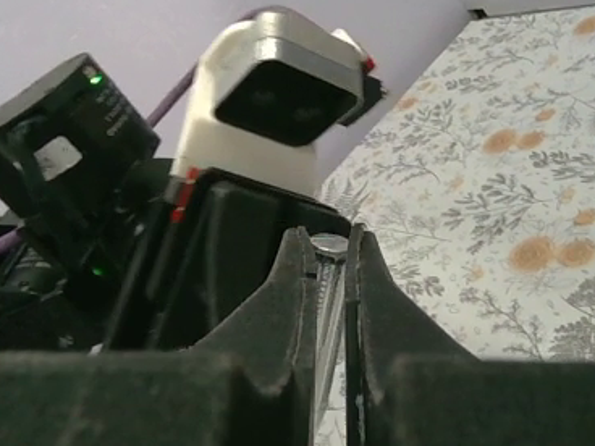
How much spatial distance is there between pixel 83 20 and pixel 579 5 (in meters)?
0.623

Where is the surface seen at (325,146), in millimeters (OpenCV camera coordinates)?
(40, -108, 886)

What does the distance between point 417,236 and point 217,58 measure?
0.453 metres

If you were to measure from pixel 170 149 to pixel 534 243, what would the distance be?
1.467 feet

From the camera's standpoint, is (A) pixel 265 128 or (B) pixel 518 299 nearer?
(A) pixel 265 128

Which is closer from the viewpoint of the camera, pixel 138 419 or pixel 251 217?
pixel 138 419

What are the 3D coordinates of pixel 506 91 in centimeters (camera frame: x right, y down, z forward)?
(24.9, -15.6, 73.0)

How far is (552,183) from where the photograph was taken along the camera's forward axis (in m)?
0.574

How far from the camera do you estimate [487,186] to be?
63.1 cm

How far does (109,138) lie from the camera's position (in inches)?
10.71

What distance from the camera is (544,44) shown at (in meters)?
0.750

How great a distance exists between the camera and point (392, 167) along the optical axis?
77.8cm

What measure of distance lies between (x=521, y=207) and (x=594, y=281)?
12.3 centimetres

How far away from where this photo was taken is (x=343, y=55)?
0.218 metres

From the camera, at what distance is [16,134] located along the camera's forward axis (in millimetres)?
261

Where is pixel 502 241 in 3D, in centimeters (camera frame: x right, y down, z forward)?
(18.5, 1.7, 56.5)

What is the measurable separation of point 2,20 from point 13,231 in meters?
0.438

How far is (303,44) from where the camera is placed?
0.685ft

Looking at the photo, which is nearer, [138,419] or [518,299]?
[138,419]

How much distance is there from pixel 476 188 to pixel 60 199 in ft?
1.517

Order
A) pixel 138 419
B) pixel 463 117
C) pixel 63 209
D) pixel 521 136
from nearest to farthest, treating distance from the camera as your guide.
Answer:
pixel 138 419
pixel 63 209
pixel 521 136
pixel 463 117

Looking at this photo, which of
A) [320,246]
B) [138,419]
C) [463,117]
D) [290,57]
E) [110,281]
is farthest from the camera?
[463,117]

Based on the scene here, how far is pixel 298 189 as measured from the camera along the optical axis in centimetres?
24.9
